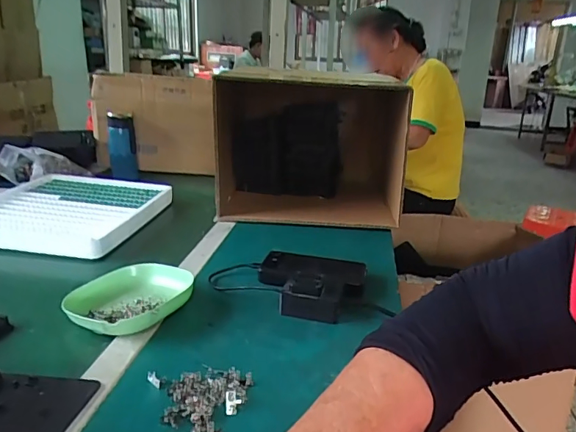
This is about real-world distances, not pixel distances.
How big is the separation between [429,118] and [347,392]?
1.366 meters

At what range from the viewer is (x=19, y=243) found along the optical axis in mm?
761

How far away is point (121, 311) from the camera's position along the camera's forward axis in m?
0.586

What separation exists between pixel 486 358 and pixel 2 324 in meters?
0.539

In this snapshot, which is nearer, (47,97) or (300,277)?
(300,277)

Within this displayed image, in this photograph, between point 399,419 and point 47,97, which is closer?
point 399,419

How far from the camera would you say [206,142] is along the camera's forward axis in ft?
3.896

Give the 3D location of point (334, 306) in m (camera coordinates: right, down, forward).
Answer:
(0.060, 0.115, 0.599)

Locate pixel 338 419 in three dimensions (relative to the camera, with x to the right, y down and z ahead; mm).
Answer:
(28, 114, 263)

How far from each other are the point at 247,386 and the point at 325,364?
9.1 cm

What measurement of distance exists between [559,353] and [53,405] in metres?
0.432

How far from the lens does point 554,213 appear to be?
1.845 m

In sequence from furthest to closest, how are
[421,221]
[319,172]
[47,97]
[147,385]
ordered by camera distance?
[47,97]
[421,221]
[319,172]
[147,385]

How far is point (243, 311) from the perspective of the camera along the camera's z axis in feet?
2.010

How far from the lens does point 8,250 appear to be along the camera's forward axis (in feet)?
2.498

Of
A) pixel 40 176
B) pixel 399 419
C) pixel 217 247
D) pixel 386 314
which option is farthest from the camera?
pixel 40 176

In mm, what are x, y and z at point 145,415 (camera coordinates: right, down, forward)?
(-132, 185, 442)

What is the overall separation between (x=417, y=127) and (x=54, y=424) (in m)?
1.314

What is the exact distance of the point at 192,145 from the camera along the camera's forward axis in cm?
119.3

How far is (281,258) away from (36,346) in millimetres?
334

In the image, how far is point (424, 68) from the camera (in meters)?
1.527

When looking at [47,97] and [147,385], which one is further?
[47,97]

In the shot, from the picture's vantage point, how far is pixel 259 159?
1.097m
